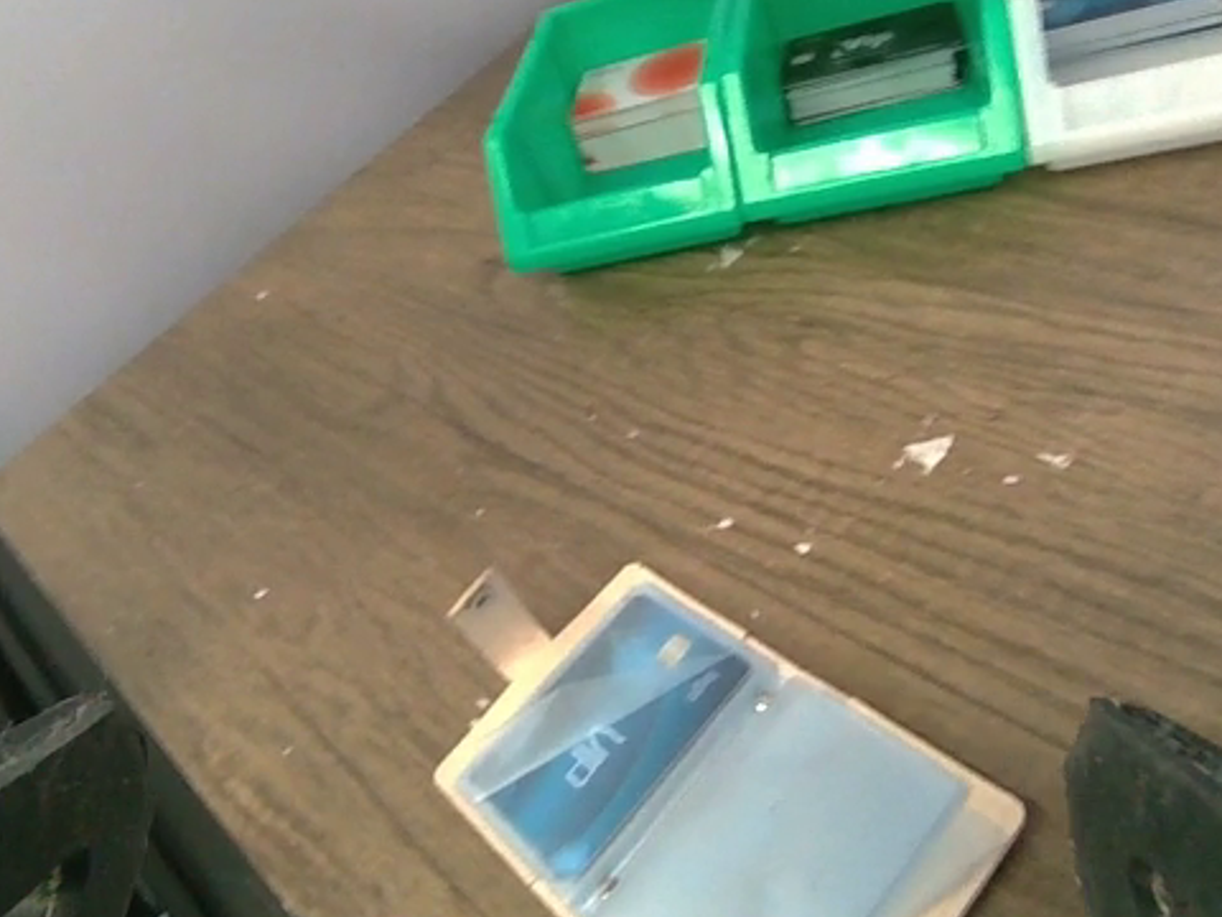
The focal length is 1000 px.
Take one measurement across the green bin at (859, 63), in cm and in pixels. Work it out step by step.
Physical size: about 12.0 cm
Edge pixels: (722, 89), (1010, 36)
Size in the image = sqrt((1010 - 722)^2 + (89 - 36)^2) = 293 px
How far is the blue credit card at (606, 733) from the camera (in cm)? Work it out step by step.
Physical size: about 9.0 cm
Edge pixels: (511, 833), (707, 629)
Size in the image = sqrt((707 - 511)^2 + (833 - 629)^2) = 283 px
Depth = focal length * physical size / size in the image = 1000 * 9.0 / 283 = 31.8 cm
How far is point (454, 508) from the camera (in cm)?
43.3
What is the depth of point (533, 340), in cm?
49.6
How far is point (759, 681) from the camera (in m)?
0.315
